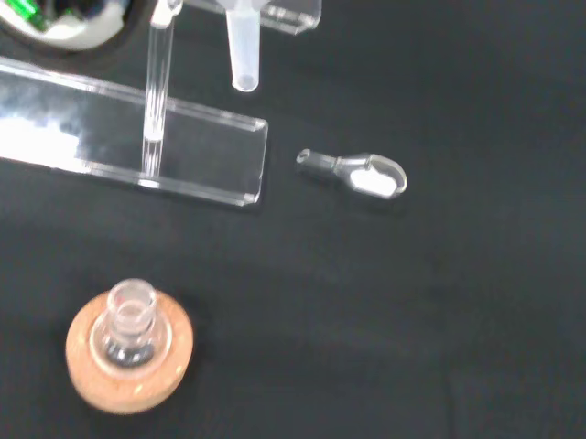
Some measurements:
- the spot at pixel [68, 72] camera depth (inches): 20.1
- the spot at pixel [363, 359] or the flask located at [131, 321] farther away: spot at pixel [363, 359]
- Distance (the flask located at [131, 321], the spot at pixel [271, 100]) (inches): 12.2
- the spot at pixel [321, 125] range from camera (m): 0.564
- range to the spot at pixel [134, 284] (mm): 323
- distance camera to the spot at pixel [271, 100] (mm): 563
